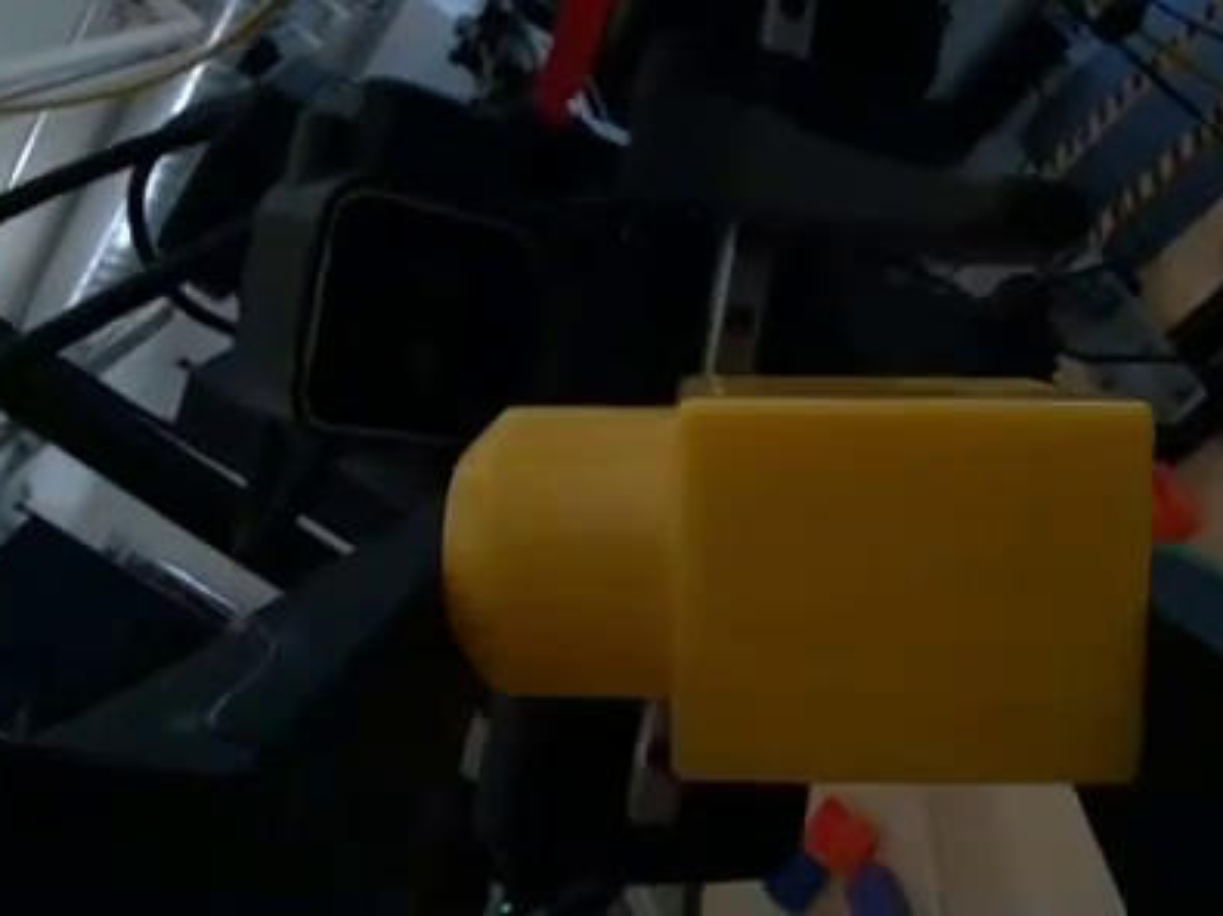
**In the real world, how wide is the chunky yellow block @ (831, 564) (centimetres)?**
About 3.1 centimetres across.

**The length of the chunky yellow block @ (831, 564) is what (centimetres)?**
Estimated 5.8 centimetres.

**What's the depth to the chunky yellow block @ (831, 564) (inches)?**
Approximately 3.2 inches.

